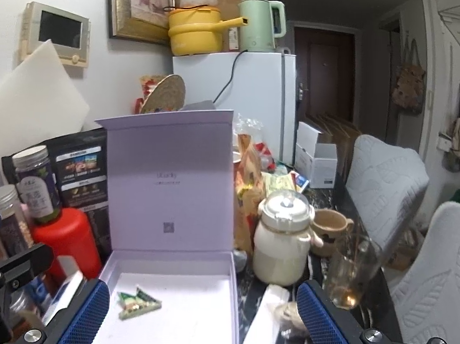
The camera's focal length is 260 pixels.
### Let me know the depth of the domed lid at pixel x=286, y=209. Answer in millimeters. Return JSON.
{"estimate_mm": 377}

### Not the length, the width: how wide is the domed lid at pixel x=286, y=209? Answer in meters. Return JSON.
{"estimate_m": 0.083}

